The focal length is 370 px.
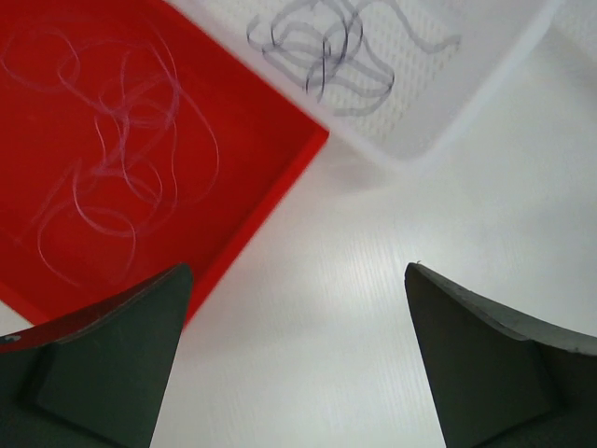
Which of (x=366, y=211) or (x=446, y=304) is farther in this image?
(x=366, y=211)

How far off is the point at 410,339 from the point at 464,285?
84mm

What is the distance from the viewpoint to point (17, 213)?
38.9cm

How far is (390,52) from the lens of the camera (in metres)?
0.413

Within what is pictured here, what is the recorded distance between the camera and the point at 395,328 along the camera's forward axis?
1.270 ft

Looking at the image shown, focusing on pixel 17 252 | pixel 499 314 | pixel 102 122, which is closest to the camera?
pixel 499 314

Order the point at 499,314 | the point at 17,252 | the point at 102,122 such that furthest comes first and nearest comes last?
the point at 102,122, the point at 17,252, the point at 499,314

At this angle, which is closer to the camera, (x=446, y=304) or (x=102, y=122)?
(x=446, y=304)

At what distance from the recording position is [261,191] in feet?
1.286

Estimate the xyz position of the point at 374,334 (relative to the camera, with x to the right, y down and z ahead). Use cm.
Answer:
(9.3, 10.7, 38.6)

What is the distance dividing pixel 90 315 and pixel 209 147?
32.6 centimetres

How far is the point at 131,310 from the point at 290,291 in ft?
0.977

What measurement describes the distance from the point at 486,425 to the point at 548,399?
0.027 metres

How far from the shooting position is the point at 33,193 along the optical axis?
39.1 cm

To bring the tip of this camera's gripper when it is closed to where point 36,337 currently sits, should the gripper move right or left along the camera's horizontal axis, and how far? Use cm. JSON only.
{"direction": "left", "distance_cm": 5.1}

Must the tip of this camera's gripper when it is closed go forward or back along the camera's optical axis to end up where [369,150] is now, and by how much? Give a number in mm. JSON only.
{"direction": "forward", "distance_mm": 149}

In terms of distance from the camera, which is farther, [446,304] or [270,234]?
[270,234]

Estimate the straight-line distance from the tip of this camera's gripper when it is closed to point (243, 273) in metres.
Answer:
0.247

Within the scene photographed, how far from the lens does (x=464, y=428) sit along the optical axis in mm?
95

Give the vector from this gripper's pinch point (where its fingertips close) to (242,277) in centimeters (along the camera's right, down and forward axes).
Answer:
(-4.7, 3.0, 24.1)

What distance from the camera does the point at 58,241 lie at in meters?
0.385

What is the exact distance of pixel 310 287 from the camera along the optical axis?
0.391 meters

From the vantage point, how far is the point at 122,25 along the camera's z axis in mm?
404

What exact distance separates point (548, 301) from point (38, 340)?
46.7cm

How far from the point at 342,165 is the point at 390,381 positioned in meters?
0.238

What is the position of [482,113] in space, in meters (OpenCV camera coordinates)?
(0.229, -0.141, 0.415)

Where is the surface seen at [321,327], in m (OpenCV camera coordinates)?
(0.036, 0.099, 0.386)
